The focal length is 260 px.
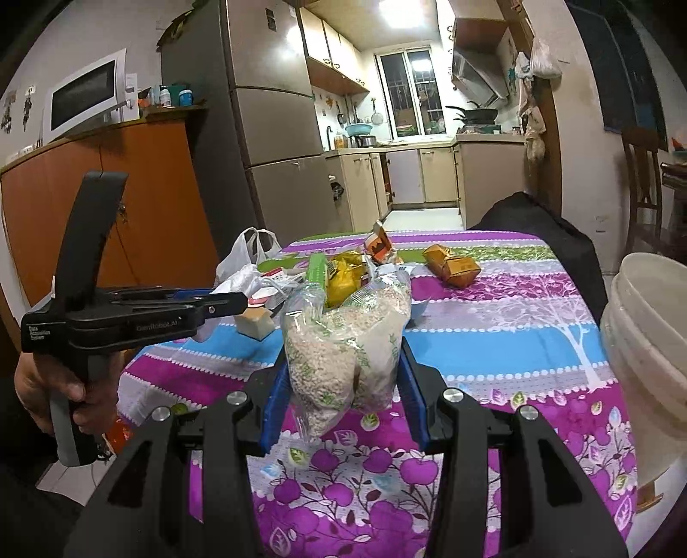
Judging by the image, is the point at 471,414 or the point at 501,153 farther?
the point at 501,153

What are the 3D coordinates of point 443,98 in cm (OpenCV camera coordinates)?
(127.2, -240.9, 264.0)

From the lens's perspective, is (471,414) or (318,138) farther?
(318,138)

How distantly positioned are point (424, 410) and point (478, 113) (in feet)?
7.677

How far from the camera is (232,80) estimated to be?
2.336ft

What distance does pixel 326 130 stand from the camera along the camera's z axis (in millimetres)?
2374

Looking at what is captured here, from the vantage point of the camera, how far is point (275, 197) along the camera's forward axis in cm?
100.8

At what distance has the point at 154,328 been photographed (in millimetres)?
111

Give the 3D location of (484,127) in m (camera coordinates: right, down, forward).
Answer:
(1.087, -1.226, 1.593)

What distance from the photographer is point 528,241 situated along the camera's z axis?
16.05 inches

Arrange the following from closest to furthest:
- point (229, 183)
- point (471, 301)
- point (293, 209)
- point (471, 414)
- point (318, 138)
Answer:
1. point (471, 414)
2. point (471, 301)
3. point (229, 183)
4. point (293, 209)
5. point (318, 138)

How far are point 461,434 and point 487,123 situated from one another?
7.724 ft

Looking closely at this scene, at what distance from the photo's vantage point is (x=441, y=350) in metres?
0.229

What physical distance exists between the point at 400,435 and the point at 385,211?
108.05 inches

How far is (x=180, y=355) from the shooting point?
29.1 cm

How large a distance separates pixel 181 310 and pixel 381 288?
0.362 ft

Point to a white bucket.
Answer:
(648, 352)

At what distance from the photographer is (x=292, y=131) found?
1.039m
